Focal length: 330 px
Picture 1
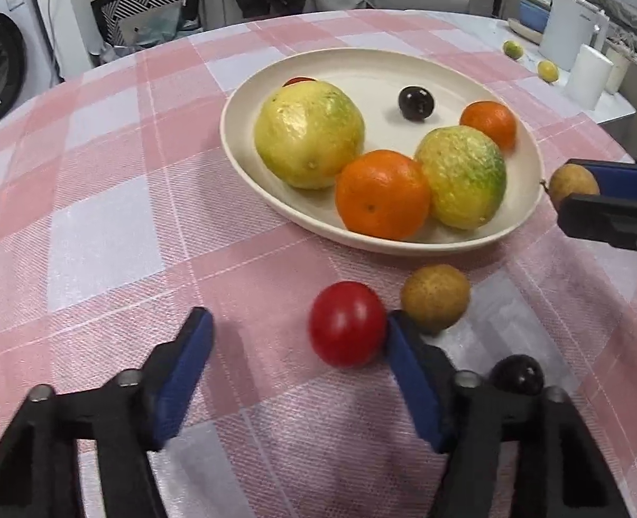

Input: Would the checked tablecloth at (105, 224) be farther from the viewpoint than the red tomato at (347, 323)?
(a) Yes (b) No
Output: a
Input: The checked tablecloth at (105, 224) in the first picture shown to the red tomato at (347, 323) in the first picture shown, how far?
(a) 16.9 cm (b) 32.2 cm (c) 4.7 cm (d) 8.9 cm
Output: a
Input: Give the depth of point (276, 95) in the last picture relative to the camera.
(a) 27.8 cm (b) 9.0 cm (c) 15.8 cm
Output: c
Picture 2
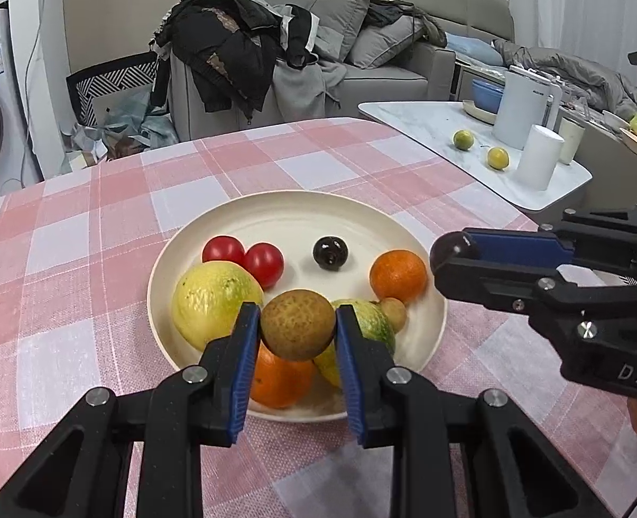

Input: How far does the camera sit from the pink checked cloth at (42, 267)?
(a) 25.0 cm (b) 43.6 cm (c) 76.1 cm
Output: a
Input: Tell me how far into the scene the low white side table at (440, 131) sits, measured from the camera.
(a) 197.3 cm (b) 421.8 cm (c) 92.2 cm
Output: c
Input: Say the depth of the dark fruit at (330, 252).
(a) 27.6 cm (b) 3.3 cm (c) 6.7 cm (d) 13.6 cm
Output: a
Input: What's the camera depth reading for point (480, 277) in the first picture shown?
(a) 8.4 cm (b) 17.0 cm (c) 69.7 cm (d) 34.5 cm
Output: b
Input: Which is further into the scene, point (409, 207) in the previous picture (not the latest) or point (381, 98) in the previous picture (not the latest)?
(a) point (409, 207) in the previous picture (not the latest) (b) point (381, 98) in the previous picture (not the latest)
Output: b
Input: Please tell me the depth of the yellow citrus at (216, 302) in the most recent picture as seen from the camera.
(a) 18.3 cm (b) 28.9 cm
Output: a
